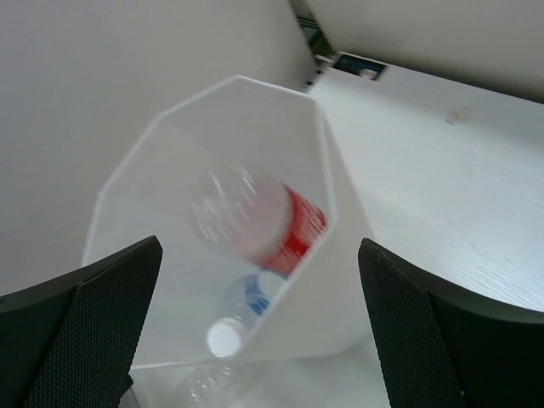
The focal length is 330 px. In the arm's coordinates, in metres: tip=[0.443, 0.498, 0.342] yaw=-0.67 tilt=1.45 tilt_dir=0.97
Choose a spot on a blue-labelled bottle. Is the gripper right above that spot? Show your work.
Blue-labelled bottle: at (246, 306)
Spot straight below the gripper: (319, 289)
Offset right in the image: about -0.156 m
Offset up in the image: about 0.045 m (measured parallel to the ground, though from here the point appears below the landing spot)
Image right, in the arm's axes = (cos(yaw), sin(yaw)) = (cos(-0.67), sin(-0.67)) = (0.784, -0.621)
Image up, in the arm's axes = (-sin(yaw), cos(yaw)) = (0.621, 0.784)
Move = offset right * image right + offset up * image up = -0.156 * (0.784, -0.621) + 0.045 * (0.621, 0.784) = (-0.094, 0.132) m
Goal = tip + move = (0.443, 0.498) + (-0.094, 0.132) = (0.349, 0.630) m
Length of the move = sqrt((-0.094)^2 + 0.132^2) = 0.162 m
Lined up (within 0.02 m)? 0.162 >= 0.02, so no
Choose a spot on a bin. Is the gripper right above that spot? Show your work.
Bin: at (327, 161)
Spot straight below the gripper: (319, 289)
Offset right in the image: about 0.027 m
Offset up in the image: about 0.057 m
Image right, in the arm's axes = (cos(yaw), sin(yaw)) = (cos(-0.67), sin(-0.67)) = (0.784, -0.621)
Image up, in the arm's axes = (-sin(yaw), cos(yaw)) = (0.621, 0.784)
Move = offset right * image right + offset up * image up = 0.027 * (0.784, -0.621) + 0.057 * (0.621, 0.784) = (0.057, 0.028) m
Goal = tip + move = (0.443, 0.498) + (0.057, 0.028) = (0.500, 0.526) m
Length of the move = sqrt(0.057^2 + 0.028^2) = 0.064 m
Lined up (within 0.02 m)? 0.064 >= 0.02, so no
